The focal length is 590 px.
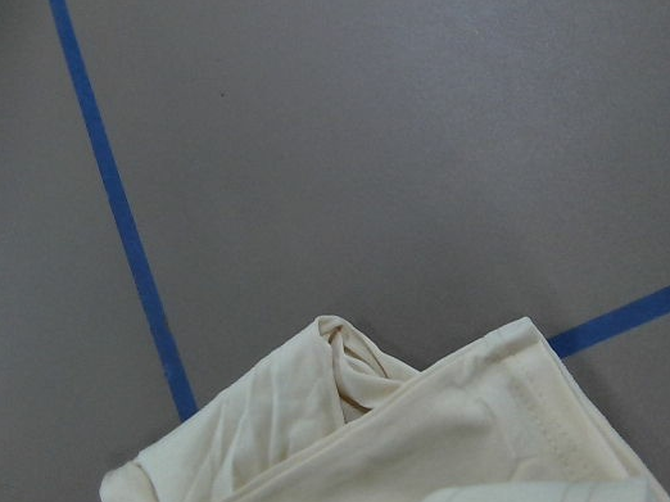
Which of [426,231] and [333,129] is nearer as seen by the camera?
[426,231]

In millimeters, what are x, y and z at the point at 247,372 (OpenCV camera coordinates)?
(-41, 57, 280)

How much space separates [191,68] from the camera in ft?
1.076

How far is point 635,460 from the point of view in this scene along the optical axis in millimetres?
229

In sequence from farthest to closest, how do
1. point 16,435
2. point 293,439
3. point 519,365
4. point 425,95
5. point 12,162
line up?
point 12,162 > point 16,435 > point 425,95 > point 293,439 > point 519,365

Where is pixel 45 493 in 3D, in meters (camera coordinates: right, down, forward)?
(-0.142, 0.119, 0.300)

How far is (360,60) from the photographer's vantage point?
0.303 meters

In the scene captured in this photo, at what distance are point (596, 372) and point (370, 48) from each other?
190 millimetres

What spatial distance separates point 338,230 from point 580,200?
11.2cm

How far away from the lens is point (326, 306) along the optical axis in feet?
0.923

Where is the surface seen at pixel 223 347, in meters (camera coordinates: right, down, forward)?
(-0.054, 0.047, 0.291)

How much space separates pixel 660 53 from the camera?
265 mm

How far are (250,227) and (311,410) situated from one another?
9.5 centimetres

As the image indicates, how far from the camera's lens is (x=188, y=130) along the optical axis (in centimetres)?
32.1

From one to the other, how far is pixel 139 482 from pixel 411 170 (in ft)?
0.633

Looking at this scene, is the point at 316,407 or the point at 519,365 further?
the point at 316,407

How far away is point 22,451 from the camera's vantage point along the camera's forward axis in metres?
0.307

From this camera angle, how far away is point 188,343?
0.296 m

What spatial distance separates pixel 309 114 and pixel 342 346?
4.68 inches

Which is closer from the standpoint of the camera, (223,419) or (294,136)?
(223,419)

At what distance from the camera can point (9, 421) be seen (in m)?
0.313

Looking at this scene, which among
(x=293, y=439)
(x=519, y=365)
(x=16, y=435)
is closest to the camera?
(x=519, y=365)

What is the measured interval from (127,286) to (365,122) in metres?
0.148
